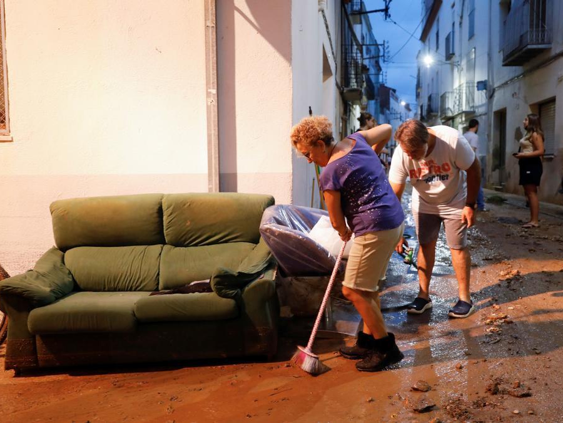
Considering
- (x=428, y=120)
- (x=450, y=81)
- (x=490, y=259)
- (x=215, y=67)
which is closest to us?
(x=215, y=67)

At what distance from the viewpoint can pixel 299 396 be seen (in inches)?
113

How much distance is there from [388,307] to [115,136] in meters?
2.94

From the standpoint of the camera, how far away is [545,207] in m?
10.4

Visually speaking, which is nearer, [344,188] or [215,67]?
[344,188]

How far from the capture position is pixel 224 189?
4809 millimetres

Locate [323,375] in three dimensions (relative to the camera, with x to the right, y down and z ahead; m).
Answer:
(0.27, 1.03, 3.13)

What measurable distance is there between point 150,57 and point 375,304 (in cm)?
310

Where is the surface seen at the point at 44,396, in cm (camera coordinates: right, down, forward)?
(-145, 113, 316)

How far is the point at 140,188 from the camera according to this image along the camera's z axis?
15.7 feet

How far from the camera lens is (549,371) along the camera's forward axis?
289 cm

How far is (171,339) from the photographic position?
337cm

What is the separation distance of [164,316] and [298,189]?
2451 millimetres

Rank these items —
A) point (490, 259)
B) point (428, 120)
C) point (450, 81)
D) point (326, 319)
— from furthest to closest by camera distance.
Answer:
point (428, 120)
point (450, 81)
point (490, 259)
point (326, 319)

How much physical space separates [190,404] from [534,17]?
12.7 m

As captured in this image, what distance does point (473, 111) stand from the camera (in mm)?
18697

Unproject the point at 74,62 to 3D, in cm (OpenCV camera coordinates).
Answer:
(-189, -136, 470)

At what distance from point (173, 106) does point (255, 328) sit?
2.38 metres

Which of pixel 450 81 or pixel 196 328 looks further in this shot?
pixel 450 81

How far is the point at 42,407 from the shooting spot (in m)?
3.02

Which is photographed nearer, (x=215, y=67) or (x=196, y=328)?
(x=196, y=328)

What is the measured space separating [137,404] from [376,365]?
4.71ft

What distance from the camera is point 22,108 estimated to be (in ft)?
15.5
